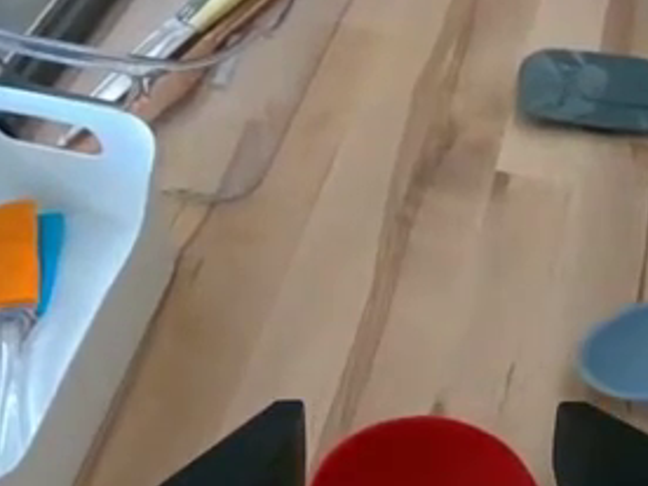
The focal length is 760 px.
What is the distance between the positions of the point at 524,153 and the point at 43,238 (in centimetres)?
26.1

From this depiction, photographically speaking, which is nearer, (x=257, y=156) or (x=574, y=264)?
(x=574, y=264)

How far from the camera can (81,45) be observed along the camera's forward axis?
1.544ft

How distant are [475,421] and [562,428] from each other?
0.243 m

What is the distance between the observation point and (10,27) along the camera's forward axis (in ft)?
1.635

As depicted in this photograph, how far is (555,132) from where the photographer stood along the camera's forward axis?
43.8 cm

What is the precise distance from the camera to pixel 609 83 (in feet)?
1.467

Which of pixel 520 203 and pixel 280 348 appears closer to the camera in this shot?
pixel 280 348

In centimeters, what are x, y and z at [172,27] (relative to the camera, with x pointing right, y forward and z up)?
(-9.5, 49.8, 13.6)

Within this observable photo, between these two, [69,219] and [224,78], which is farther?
[224,78]

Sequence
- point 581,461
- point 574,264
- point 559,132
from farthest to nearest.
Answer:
point 559,132
point 574,264
point 581,461

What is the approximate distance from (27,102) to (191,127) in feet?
0.370

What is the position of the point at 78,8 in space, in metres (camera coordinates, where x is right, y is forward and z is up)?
(-0.154, 0.498, 0.147)

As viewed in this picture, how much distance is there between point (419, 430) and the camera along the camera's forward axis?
0.281 metres

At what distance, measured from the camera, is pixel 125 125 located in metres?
0.345

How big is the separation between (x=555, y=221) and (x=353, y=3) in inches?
8.41

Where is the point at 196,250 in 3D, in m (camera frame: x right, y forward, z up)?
(-0.066, 0.401, -0.004)

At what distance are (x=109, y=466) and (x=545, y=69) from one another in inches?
12.96

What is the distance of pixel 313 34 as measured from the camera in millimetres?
498

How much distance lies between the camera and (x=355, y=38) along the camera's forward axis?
49.5 cm

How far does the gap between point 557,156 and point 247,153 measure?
0.175 meters

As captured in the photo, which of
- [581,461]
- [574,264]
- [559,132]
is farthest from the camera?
[559,132]

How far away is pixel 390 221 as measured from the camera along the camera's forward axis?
1.329 feet
